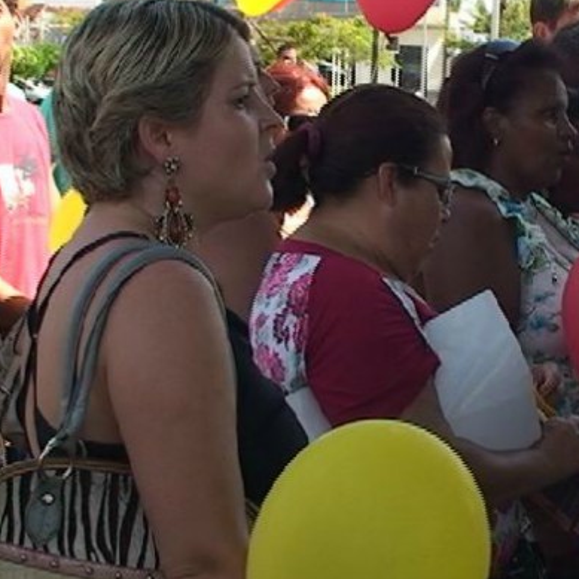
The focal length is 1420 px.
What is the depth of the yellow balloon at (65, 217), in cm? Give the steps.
Edge pixels: (77, 191), (51, 253)
Real size: about 17.2 cm
Size in the image = sqrt((77 - 51)^2 + (253 - 191)^2) = 67 px
Distance from the camera = focal length * real size / size in the image = 1420 * 17.2 / 67 = 364.5 cm
